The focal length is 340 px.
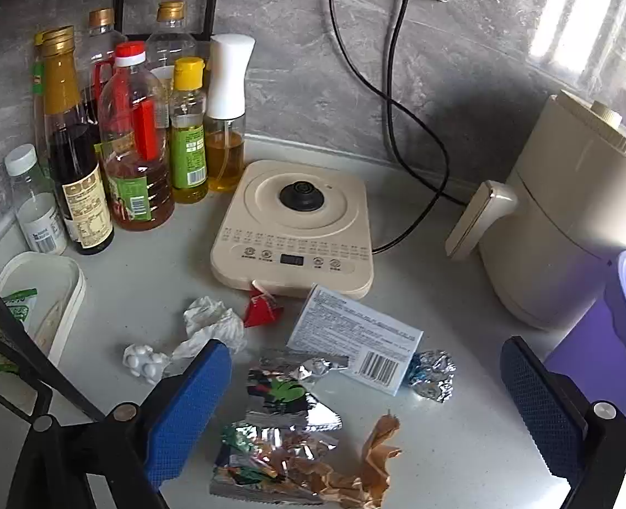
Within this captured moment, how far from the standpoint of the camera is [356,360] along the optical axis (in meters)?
0.274

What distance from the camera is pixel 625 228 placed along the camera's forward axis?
0.726ft

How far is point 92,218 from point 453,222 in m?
0.480

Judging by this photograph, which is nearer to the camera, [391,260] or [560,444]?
[560,444]

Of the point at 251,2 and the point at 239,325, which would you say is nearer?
the point at 239,325

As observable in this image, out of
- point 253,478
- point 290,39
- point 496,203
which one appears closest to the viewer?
point 253,478

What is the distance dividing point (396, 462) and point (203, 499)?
15.6 cm

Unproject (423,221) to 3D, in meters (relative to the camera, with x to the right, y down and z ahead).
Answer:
(0.158, -0.047, 0.466)

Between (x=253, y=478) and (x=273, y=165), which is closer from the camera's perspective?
(x=253, y=478)

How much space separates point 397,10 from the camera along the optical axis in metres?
0.324

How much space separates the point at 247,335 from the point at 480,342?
242mm

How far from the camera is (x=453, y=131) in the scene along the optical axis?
0.425 metres

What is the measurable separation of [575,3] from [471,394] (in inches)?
19.93

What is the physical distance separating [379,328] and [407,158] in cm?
28.6

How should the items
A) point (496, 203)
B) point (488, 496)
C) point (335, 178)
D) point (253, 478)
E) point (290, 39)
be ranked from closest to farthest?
point (253, 478) → point (488, 496) → point (496, 203) → point (290, 39) → point (335, 178)

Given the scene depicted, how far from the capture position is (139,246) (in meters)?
0.361

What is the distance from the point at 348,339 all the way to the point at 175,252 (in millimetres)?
216

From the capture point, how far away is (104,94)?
10.61 inches

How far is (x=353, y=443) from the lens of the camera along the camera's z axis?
24.4 centimetres

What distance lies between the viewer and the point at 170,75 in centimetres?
32.6

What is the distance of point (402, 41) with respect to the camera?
0.352 meters

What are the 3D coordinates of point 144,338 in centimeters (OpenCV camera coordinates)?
(-15.9, 7.7, 28.4)

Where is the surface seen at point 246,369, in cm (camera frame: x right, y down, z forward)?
(-6.0, 9.9, 28.1)
